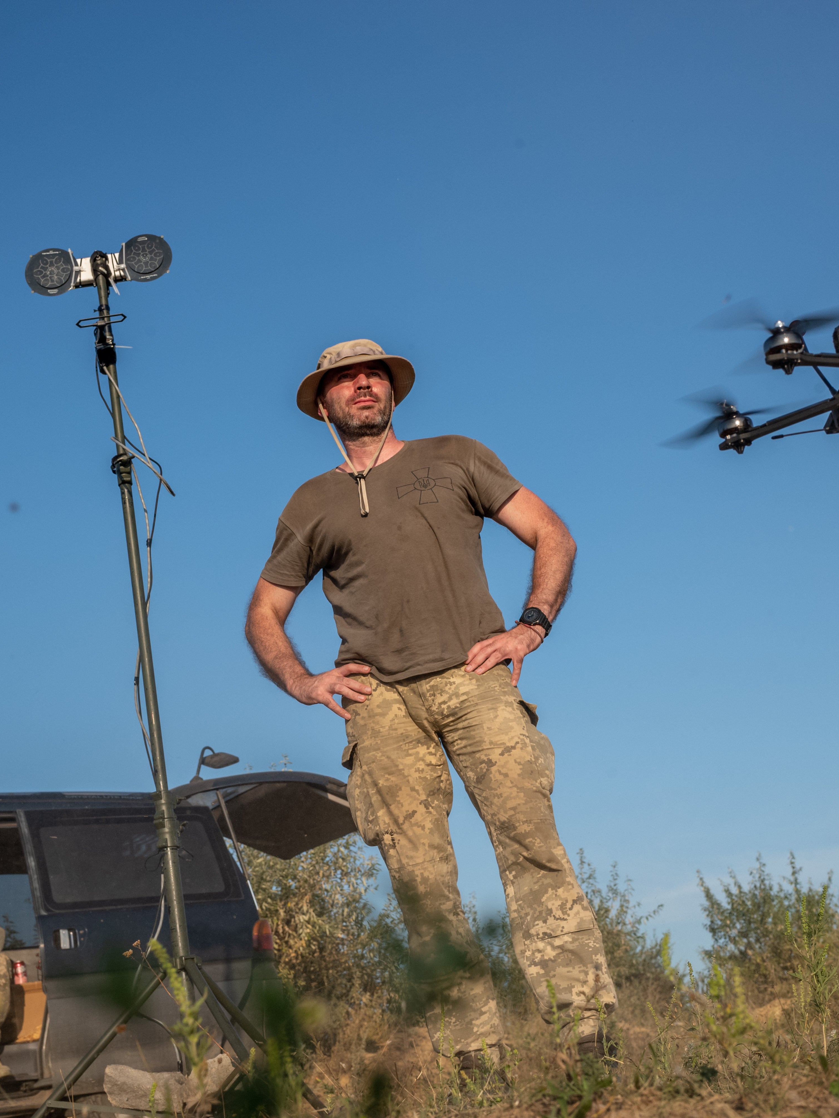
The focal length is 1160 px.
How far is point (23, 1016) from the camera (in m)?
6.414
